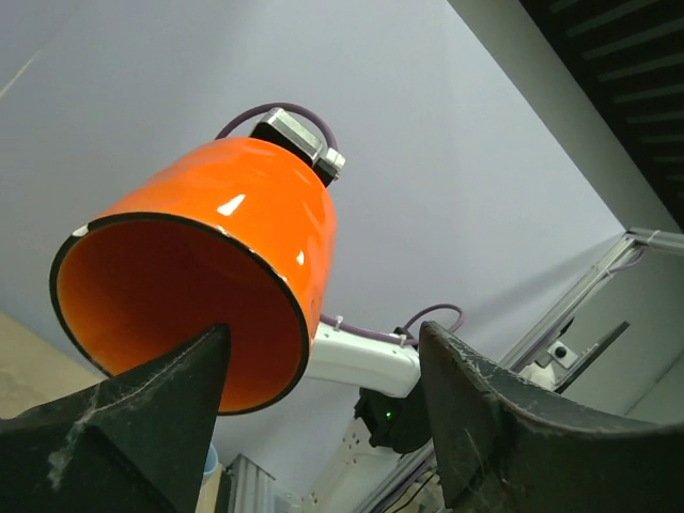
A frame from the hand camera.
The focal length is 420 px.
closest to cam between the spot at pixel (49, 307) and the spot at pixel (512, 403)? spot at pixel (512, 403)
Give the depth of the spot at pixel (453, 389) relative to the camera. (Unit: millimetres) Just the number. 105
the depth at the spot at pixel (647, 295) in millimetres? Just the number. 2527
